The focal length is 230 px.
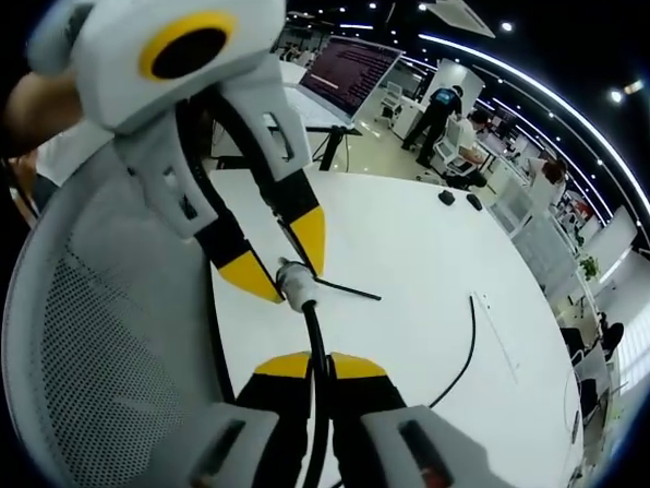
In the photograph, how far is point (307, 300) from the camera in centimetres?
11.9

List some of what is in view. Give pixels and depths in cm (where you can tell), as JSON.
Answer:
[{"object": "cable", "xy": [315, 332]}, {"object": "gland", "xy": [293, 282], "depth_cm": 12.5}]

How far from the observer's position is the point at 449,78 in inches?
149.68

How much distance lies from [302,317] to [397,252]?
26.5cm

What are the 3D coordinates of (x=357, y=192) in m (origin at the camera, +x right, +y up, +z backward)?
(0.084, 0.135, -0.592)

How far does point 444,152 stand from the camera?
231.3 cm

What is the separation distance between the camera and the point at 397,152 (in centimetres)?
321.8

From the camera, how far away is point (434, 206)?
0.706 meters

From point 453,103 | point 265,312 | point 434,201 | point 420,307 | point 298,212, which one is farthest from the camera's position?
point 453,103

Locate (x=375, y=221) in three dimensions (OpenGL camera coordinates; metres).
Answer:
(0.120, 0.055, -0.535)

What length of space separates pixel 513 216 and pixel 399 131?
2801mm

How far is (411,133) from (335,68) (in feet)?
10.783

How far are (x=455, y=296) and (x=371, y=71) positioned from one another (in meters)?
0.569

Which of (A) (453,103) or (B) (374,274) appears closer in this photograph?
(B) (374,274)

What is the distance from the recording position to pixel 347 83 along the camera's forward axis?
0.491m

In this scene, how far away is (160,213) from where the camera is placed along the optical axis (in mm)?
84

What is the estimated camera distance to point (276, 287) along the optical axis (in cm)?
12.8

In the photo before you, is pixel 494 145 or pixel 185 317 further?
pixel 494 145
